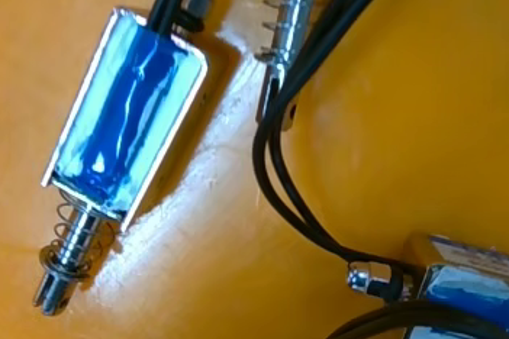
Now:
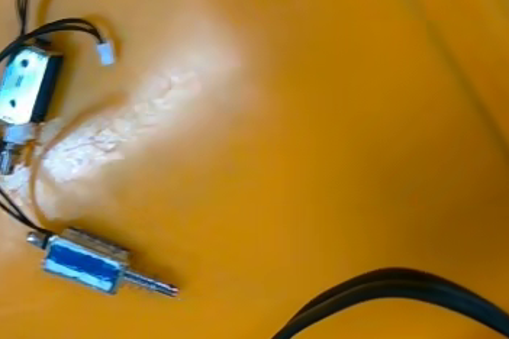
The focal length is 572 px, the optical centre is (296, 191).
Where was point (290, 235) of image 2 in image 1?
out of view
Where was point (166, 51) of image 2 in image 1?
out of view
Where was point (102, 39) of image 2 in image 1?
out of view
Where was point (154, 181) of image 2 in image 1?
out of view
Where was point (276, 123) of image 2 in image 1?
out of view
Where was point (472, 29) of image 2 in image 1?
out of view
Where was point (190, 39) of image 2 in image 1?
out of view
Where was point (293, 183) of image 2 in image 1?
out of view
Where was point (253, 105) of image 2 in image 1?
out of view
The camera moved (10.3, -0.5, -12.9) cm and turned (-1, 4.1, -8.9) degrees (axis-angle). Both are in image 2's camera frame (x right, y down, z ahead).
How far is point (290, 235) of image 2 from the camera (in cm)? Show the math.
Same point in image 1: out of view, so can't triangulate
Depth by eye ~ 22.6 cm
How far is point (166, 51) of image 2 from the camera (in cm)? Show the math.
Same point in image 1: out of view, so can't triangulate
Depth by eye ~ 20.7 cm
